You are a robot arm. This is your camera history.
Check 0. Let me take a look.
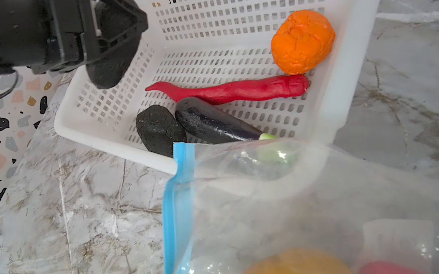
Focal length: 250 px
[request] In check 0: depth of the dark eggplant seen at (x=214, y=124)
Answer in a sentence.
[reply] I'd say 0.303 m.
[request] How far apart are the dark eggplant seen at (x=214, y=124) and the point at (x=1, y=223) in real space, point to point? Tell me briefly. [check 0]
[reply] approx 0.495 m
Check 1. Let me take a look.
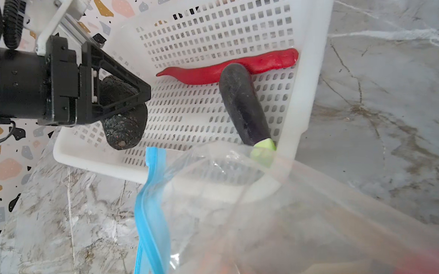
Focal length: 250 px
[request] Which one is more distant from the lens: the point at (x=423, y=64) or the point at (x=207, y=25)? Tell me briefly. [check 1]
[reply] Probably the point at (x=207, y=25).
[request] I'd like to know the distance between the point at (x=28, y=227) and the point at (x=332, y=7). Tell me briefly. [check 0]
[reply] About 0.563 m, straight-line.
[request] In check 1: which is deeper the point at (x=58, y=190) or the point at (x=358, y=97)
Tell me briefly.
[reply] The point at (x=58, y=190), by depth.
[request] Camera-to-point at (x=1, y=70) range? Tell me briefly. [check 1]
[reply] Somewhere near 0.170 m.
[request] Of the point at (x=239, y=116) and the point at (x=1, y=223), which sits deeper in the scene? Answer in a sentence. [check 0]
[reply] The point at (x=1, y=223) is more distant.
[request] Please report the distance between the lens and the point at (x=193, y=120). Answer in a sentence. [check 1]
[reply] It's about 0.396 m away.
